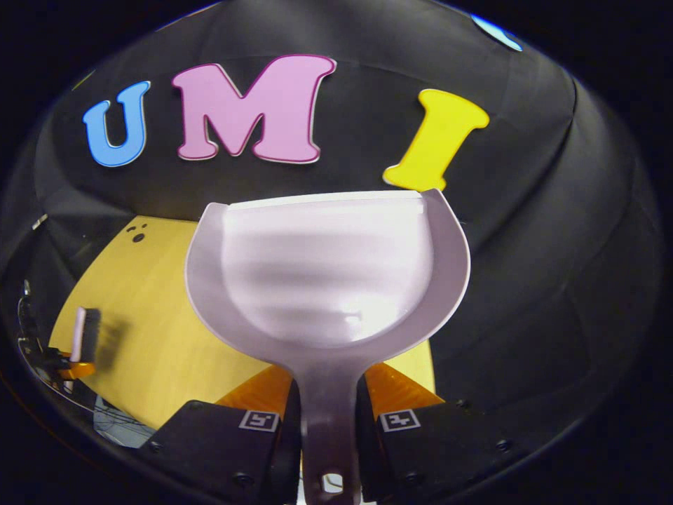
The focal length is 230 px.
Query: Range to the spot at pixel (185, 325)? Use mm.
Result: 405 mm
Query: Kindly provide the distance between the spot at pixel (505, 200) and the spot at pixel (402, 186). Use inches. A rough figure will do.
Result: 12 in
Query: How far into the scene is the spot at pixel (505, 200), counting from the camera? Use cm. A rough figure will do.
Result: 48 cm
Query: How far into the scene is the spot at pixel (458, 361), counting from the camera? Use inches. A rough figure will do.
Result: 27 in
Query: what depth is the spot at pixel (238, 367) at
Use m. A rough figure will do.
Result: 0.37 m
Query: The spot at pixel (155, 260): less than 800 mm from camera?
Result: yes
